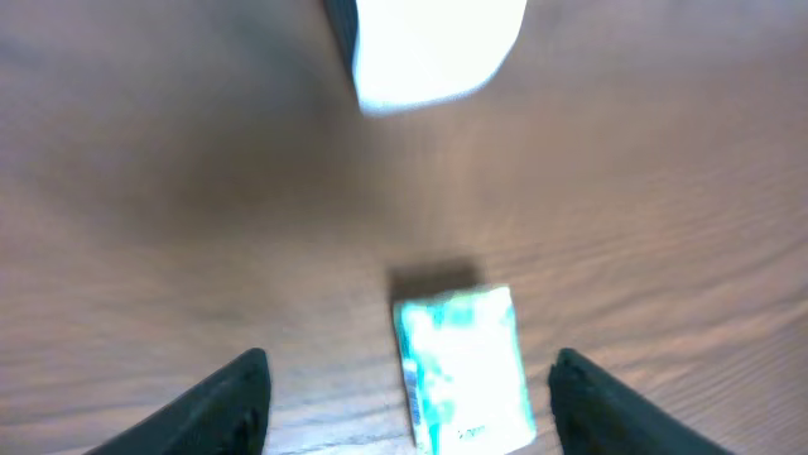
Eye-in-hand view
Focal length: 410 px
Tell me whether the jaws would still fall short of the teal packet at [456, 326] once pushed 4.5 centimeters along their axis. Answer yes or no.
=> yes
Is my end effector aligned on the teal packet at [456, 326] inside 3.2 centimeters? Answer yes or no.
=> no
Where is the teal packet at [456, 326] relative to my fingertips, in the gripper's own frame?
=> 2.3 centimeters to the right, 5.0 centimeters down, 7.8 centimeters forward
